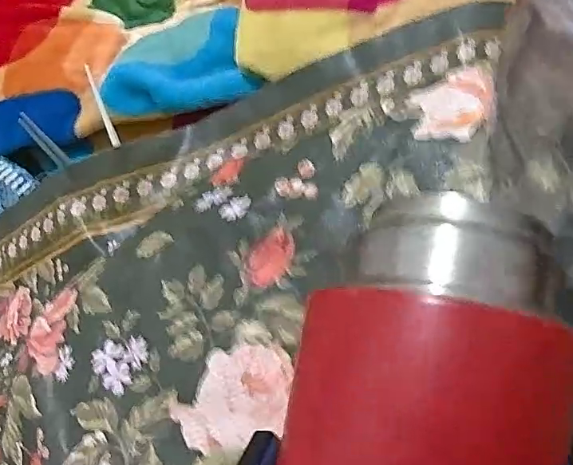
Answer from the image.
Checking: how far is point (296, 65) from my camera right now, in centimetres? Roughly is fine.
32 cm
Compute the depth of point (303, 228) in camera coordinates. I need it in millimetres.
162 mm
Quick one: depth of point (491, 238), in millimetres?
84 mm
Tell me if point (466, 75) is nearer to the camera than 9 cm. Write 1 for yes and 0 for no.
0
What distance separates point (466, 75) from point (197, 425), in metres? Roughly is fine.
0.15 m
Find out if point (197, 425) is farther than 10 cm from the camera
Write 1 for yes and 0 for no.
1
